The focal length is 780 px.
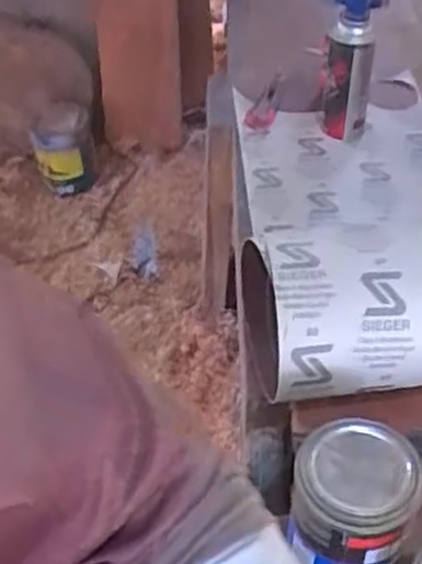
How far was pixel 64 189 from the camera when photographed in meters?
1.970

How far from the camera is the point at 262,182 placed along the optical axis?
1.057 metres

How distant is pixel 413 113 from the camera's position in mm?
1203

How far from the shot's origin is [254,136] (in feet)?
3.627

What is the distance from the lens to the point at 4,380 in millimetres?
289

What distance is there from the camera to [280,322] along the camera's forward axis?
0.723m

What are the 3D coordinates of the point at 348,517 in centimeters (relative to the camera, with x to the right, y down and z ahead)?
(10.6, 18.3, 59.4)

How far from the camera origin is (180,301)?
1.771m

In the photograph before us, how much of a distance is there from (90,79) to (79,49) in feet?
0.245

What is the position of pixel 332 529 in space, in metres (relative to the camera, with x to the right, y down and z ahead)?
(0.095, 0.193, 0.597)

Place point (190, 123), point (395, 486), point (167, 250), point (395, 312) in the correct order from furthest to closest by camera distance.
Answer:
1. point (190, 123)
2. point (167, 250)
3. point (395, 312)
4. point (395, 486)

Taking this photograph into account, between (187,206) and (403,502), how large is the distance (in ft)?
4.528

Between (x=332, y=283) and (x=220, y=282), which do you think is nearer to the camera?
(x=332, y=283)

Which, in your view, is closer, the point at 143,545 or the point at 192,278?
the point at 143,545

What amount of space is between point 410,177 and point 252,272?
0.375 metres

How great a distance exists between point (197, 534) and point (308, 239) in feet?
1.479

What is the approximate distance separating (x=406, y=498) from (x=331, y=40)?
69.2 centimetres

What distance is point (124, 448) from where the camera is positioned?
1.137ft

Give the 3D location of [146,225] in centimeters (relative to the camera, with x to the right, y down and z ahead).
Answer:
(-15.4, -13.5, 189.8)

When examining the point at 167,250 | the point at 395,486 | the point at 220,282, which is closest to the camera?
the point at 395,486

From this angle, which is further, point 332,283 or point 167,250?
point 167,250

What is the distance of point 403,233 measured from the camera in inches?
31.15

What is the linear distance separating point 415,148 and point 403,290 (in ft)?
1.515
